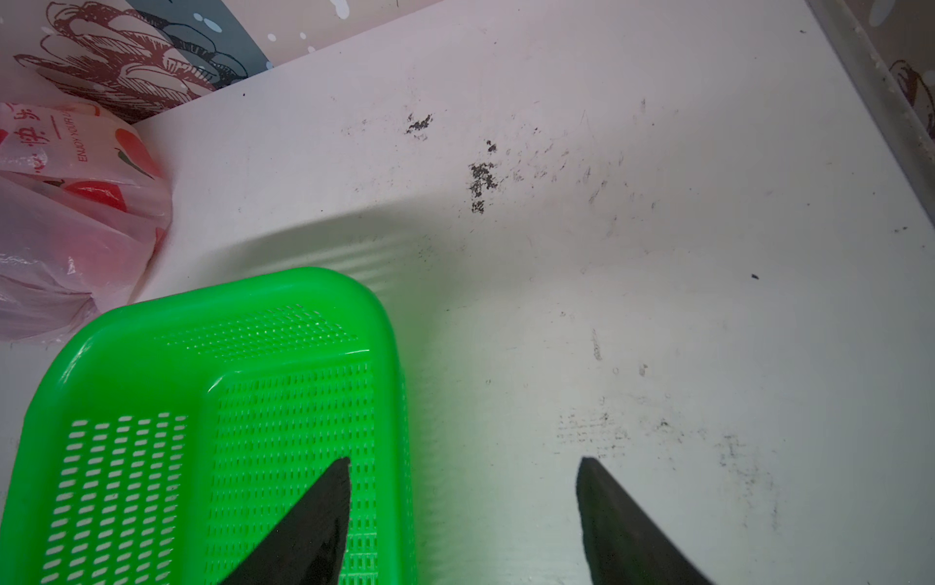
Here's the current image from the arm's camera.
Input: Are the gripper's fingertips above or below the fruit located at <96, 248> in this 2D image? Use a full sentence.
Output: The gripper's fingertips appear below the fruit located at <96, 248> in the 2D image.
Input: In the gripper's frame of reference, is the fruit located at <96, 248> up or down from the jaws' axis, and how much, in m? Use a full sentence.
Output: The TCP, moving up or down in gripper coordinates to center on the fruit located at <96, 248>, needs to go 0.022 meters down.
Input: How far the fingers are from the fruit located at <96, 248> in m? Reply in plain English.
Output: Straight-line range from the fingertips to the fruit located at <96, 248>: 0.432 meters.
